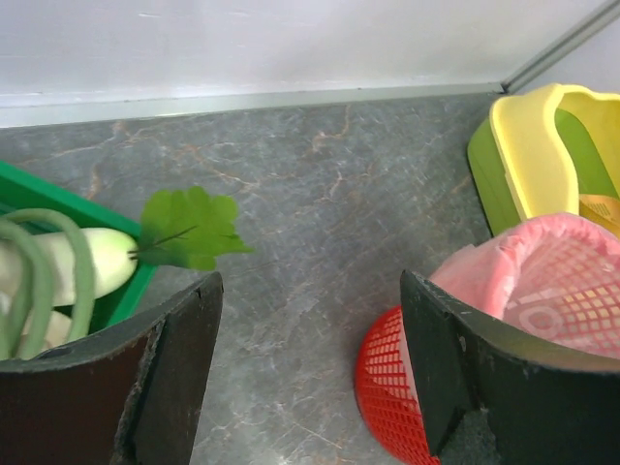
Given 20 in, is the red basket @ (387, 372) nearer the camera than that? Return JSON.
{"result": true}
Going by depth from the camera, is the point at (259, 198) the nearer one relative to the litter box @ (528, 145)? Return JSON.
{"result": true}
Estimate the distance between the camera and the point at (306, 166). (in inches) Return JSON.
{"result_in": 19}
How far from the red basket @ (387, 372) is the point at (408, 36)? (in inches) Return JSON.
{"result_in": 17}
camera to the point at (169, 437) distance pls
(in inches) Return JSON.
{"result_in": 4}
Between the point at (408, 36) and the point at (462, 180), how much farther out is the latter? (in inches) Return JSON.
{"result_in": 4}
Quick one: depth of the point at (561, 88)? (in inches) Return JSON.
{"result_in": 20}
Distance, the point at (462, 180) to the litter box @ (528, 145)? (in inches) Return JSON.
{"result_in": 4}
